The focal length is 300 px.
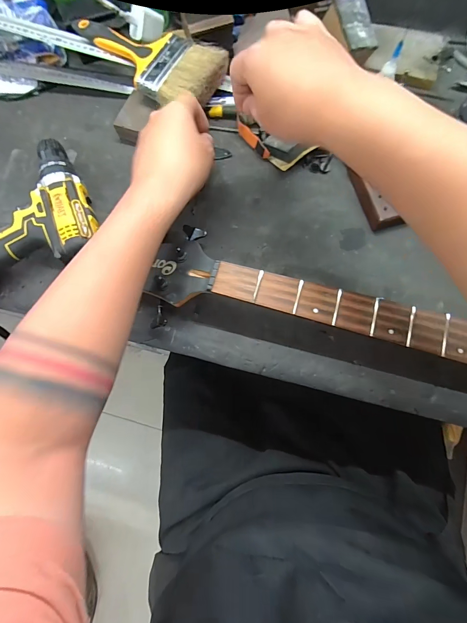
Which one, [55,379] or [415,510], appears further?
[415,510]

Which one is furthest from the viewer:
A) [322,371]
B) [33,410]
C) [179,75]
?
[179,75]

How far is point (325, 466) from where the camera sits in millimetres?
463

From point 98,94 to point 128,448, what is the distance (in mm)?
961

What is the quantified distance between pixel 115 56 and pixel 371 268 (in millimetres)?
478

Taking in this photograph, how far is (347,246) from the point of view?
0.39 metres

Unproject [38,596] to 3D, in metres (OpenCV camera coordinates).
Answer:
(-0.106, 0.155, 0.163)

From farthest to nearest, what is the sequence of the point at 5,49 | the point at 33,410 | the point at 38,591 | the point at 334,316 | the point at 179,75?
the point at 5,49
the point at 179,75
the point at 334,316
the point at 33,410
the point at 38,591

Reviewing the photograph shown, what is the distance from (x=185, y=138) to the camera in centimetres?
30.8

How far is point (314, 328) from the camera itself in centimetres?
36.4

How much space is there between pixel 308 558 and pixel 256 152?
1.577 ft

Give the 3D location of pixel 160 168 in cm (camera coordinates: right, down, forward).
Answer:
(-7.3, -14.3, 30.0)

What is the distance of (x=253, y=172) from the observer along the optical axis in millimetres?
432

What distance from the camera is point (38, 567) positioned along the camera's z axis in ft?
0.56

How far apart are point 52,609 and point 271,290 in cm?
28.6

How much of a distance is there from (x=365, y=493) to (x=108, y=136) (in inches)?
26.12

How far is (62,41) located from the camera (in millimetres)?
448

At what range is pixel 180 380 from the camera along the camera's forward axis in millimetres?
606

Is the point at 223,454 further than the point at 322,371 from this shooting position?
Yes

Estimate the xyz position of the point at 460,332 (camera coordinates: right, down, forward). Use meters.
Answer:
(0.235, 0.022, 0.310)

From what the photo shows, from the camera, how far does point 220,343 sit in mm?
369

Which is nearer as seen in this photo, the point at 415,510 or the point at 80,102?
the point at 415,510

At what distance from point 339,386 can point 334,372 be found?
0.02 meters
